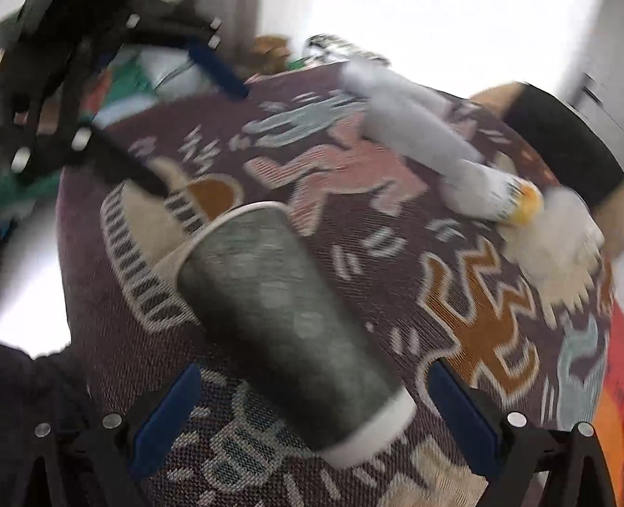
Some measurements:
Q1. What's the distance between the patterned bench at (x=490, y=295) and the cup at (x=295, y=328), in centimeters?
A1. roughly 21.6 cm

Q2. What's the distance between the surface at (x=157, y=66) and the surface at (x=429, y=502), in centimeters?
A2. roughly 195.1 cm

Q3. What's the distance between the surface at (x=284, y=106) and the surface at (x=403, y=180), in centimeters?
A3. roughly 21.2 cm

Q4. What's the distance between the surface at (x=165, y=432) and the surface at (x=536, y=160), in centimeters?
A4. roughly 59.2 cm

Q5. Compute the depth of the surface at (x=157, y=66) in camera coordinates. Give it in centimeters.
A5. roughly 122.6 cm

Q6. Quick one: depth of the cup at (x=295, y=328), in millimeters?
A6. roughly 122 mm

